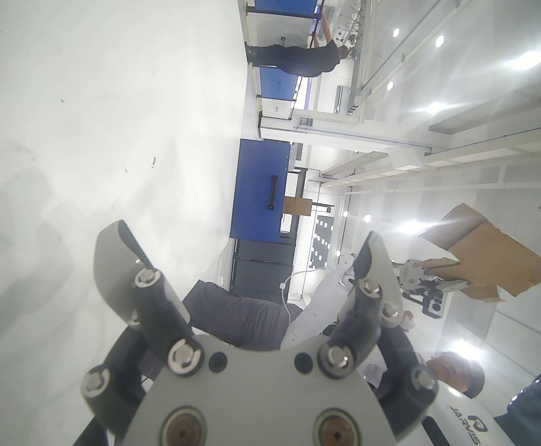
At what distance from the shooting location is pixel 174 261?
28.5cm

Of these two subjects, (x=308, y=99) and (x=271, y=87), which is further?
(x=308, y=99)

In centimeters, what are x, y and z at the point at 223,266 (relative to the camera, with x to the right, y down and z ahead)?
(-84.8, 94.8, 436.3)

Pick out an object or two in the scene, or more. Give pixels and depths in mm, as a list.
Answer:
- carton (478,254): 297 mm

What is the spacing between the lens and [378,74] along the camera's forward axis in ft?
17.276

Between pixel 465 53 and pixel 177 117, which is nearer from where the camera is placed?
pixel 177 117

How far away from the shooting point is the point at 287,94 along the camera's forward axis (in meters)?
5.065

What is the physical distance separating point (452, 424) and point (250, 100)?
5.447m

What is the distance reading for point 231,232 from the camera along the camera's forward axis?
0.807m

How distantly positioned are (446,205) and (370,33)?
16.067ft

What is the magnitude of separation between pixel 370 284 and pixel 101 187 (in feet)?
0.565

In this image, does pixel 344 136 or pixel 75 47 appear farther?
pixel 344 136

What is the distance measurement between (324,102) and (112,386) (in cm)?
761.0

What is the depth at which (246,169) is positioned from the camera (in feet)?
2.624

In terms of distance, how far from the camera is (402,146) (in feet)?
19.270

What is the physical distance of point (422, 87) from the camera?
4.714m

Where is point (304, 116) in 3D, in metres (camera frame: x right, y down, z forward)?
(1.290, -3.310, 6.258)

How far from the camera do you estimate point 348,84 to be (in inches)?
236.60
